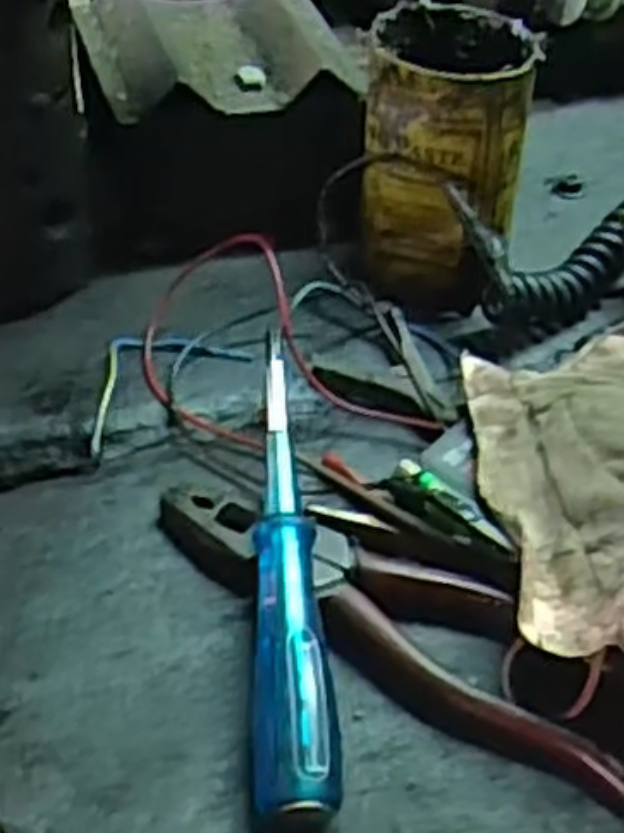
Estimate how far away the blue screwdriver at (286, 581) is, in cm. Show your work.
Opposite edges: (277, 335), (277, 825)
Actual size across the view ≈ 17.1 cm
Size in pixels = 825 - 335 = 490 px
Focal length ≈ 1160 px
Distance from the camera = focal length * actual size / size in pixels = 1160 * 17.1 / 490 = 40.5 cm
